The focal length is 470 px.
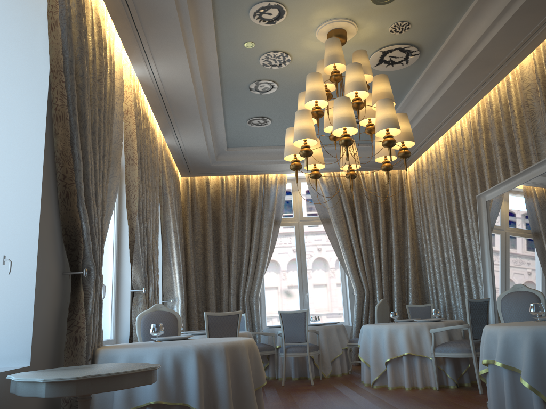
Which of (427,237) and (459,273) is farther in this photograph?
(427,237)

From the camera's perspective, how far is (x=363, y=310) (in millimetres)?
9599

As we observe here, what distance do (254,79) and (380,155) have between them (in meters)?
2.27

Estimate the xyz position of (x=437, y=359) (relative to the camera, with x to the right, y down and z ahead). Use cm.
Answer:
(217, 205, 625)

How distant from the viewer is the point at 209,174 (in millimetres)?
10070

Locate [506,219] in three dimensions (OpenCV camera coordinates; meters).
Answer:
(3.15, 0.20, 6.38)

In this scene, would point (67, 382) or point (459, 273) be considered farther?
point (459, 273)

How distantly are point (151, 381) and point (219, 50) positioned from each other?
443 centimetres

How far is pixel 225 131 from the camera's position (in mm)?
8538

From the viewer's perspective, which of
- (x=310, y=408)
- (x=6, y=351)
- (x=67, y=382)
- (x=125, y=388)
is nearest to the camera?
(x=67, y=382)

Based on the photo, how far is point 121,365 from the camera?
2.92 m

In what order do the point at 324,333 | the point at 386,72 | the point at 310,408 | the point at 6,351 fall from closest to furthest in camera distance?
the point at 6,351
the point at 310,408
the point at 386,72
the point at 324,333

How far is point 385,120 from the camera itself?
4752 mm

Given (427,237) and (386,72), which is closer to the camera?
(386,72)

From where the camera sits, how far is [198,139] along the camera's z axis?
8151 millimetres

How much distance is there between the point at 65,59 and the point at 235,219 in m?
6.42

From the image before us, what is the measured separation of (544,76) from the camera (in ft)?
19.5

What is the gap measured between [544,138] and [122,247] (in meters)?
5.63

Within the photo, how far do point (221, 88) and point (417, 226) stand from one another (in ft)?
18.3

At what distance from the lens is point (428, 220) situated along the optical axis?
954 centimetres

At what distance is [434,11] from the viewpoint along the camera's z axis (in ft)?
17.8

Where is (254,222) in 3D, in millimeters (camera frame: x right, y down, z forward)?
(-389, 389, 10001)

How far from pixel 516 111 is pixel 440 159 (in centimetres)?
263
